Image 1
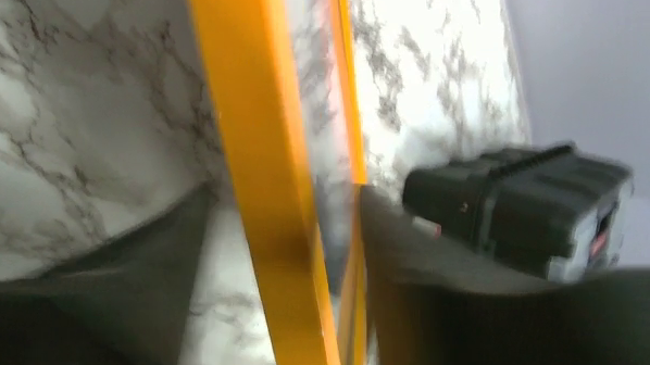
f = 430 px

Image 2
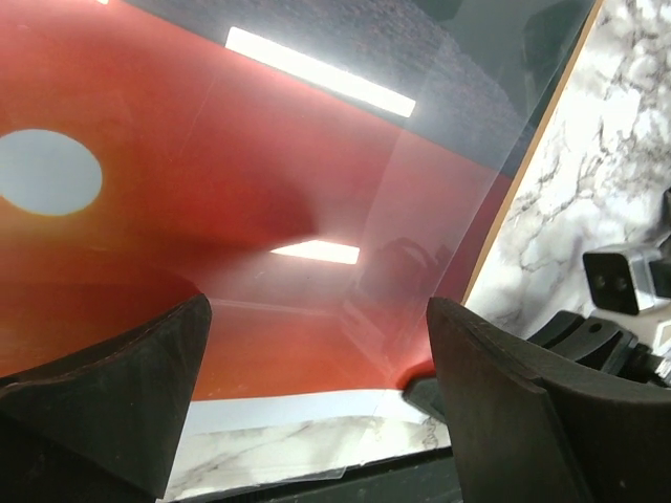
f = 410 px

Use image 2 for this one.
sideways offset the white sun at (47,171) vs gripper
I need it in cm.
Left: 7.6 centimetres
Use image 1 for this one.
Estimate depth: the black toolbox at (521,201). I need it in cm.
48.0 centimetres
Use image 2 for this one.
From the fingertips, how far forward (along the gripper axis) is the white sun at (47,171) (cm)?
1.1 centimetres
